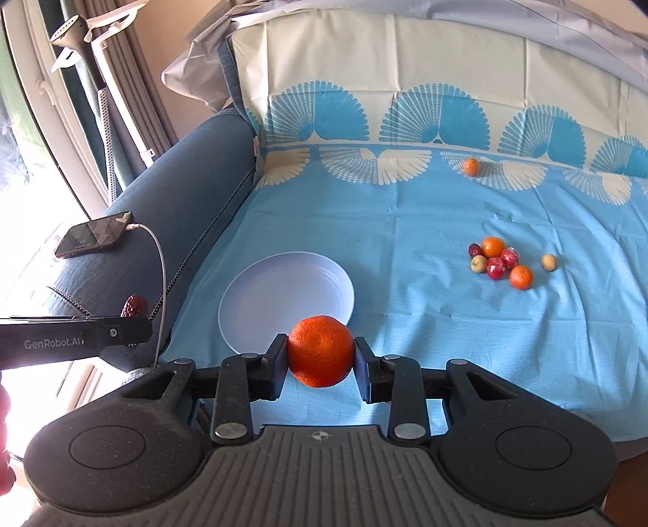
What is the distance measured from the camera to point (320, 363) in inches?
4.84

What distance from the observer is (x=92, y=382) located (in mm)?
880

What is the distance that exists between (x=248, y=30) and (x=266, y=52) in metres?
0.09

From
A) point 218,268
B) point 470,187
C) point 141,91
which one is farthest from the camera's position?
point 141,91

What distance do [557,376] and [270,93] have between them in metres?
0.81

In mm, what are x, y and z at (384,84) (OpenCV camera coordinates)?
(145, -433, 597)

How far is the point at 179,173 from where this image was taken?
52.4 centimetres

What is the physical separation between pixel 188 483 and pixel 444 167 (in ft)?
2.35

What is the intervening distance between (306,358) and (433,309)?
1.027 feet

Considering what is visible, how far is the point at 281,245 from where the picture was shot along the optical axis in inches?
21.33

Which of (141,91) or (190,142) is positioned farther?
(141,91)

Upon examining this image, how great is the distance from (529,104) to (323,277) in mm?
646

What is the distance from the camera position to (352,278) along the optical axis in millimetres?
468

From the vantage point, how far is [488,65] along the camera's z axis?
49.9 centimetres

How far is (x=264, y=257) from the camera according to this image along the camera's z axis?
525 millimetres

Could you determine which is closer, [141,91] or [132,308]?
[132,308]

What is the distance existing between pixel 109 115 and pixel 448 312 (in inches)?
40.75

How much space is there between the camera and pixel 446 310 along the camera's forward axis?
390 millimetres

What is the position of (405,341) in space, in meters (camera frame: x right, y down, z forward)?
(0.106, 0.088, 0.368)

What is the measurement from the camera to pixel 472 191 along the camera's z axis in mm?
558

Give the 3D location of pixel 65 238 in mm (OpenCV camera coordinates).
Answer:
(-454, -58, 391)

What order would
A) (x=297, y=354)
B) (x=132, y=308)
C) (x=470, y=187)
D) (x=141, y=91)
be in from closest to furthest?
(x=297, y=354), (x=132, y=308), (x=470, y=187), (x=141, y=91)

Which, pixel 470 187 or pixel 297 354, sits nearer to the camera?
pixel 297 354
